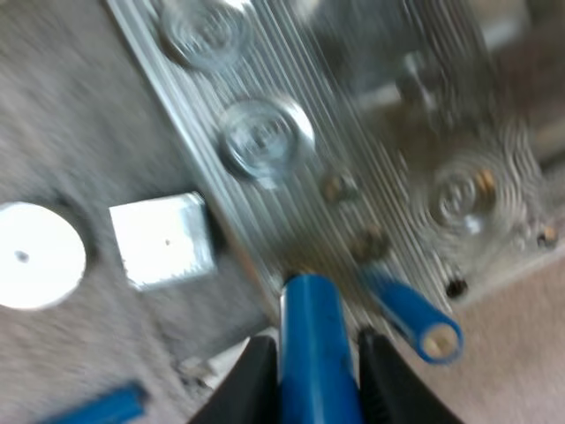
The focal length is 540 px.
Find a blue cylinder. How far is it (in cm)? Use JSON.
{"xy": [319, 386], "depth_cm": 9.7}
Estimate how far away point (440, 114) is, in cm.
23.4
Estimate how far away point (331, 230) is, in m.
0.235
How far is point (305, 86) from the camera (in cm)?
22.6
